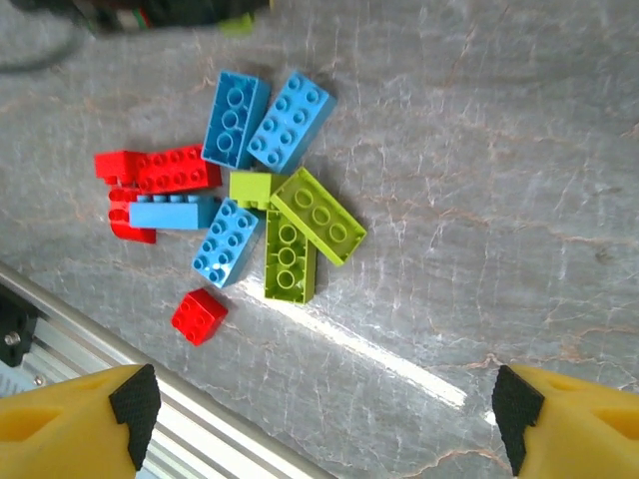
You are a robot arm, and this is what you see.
Would the light blue lego at pixel (158, 212) make it through a 3.9 centimetres-wide passage?
[a] Yes
[b] No
a
Does the binned blue brick at pixel (294, 120) fit in 2 centimetres of space side to side?
[a] Yes
[b] No
b
Measure longest side of the lime green lego at pixel (305, 202).
[a] 6.5 centimetres
[b] 10.5 centimetres
a
How long do you think the light blue lego at pixel (158, 212) is?
[a] 12.2 centimetres
[b] 6.9 centimetres
b
how long is the binned blue brick at pixel (294, 120) actually, not in the image
[a] 6.3 centimetres
[b] 13.4 centimetres
a
